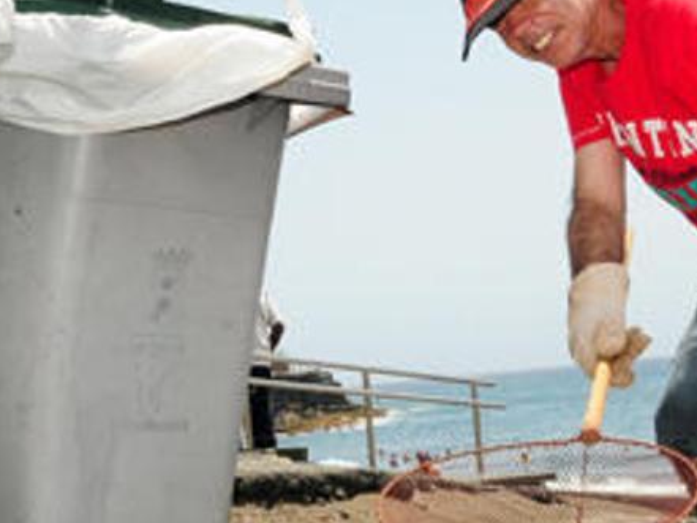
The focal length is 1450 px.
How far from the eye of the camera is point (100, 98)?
8.39ft

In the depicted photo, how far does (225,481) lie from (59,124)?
805 millimetres

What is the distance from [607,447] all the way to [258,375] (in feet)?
25.2

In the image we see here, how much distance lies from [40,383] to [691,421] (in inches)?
55.1

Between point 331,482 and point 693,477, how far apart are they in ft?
17.7

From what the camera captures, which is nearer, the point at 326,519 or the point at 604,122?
the point at 604,122

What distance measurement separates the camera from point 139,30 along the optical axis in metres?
2.59

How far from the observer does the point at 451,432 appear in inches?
2905

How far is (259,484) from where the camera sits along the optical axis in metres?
7.67

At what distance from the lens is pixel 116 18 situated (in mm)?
2611

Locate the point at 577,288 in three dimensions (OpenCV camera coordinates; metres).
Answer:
(0.51, 0.06, 3.24)

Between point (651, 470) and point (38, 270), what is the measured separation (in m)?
1.24

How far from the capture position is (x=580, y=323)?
317 centimetres

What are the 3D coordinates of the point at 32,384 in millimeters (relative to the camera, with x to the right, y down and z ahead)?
(-573, 224, 2667)

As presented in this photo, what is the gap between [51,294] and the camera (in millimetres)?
2648

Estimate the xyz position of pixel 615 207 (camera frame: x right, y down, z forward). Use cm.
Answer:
(62, -12, 335)

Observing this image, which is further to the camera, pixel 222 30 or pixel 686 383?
pixel 686 383

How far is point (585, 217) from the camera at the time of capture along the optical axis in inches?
132

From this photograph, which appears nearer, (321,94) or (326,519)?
(321,94)

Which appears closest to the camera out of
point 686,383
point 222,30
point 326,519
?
point 222,30

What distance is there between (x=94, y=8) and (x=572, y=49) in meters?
0.93

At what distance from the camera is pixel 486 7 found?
8.84 ft

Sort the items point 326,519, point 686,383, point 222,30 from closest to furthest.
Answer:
point 222,30 → point 686,383 → point 326,519
